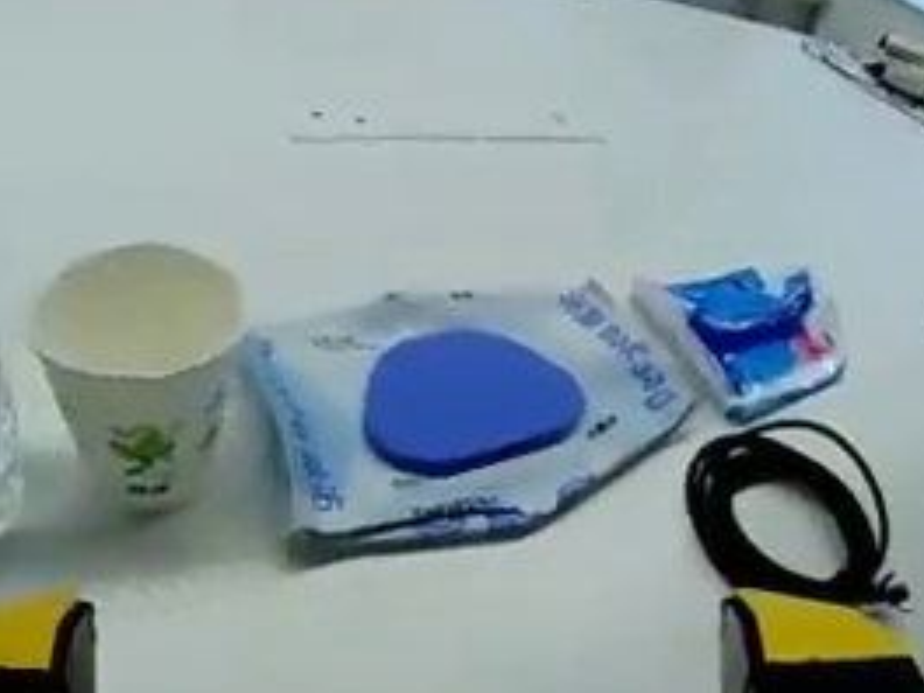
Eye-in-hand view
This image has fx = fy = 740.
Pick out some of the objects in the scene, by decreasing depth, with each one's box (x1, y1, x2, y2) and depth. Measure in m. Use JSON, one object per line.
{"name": "blue tissue packet", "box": [634, 266, 847, 424], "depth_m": 0.406}
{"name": "black coiled cable", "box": [686, 420, 910, 606], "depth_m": 0.328}
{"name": "wet wipes package", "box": [242, 284, 693, 556], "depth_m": 0.305}
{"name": "paper cup", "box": [32, 245, 242, 511], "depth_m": 0.220}

